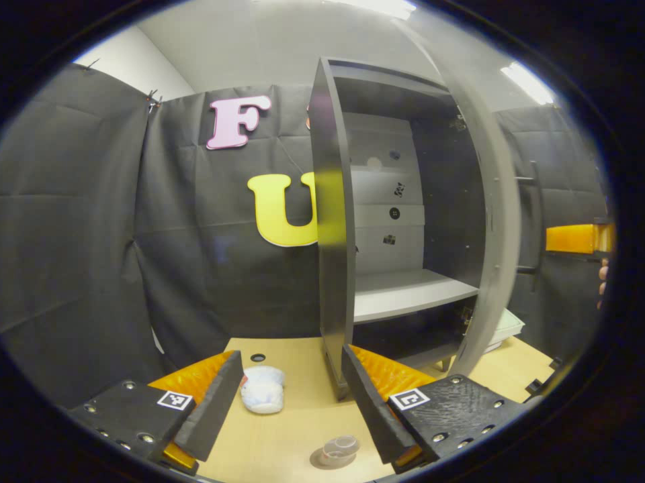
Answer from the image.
Which of the two, pixel <330, 86> or pixel <422, 213>, is further from the camera?
pixel <422, 213>

Work out how far pixel <330, 372> is from pixel <426, 372>. (Unit: metres)
0.352 m

Estimate the distance that separates pixel <422, 213> and pixel <297, 369>. (Unit: metres)
0.795 m

What's the distance to pixel <330, 372> from the camera position (metres)?
0.632 m

please estimate depth for pixel <199, 171>
(Unit: metres)
0.763 m

How far back from the lens is pixel <364, 266> (metres)?
0.734 m

Let me check the distance from pixel <364, 266> to pixel <330, 86>. (Unit: metres)
0.624 m

Distance from camera to pixel <297, 369>: does it exceed 1 m?
no

